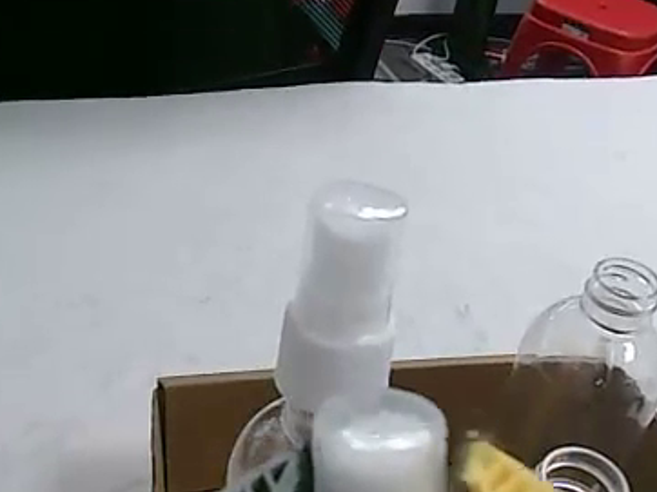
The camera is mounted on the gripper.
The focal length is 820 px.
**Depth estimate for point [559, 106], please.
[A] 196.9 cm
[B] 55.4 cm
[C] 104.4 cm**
[B] 55.4 cm

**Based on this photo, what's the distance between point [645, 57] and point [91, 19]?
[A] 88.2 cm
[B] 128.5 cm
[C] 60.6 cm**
[B] 128.5 cm

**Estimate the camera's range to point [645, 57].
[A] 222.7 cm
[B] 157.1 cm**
[B] 157.1 cm

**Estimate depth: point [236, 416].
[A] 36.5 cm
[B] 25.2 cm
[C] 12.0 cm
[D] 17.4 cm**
[B] 25.2 cm

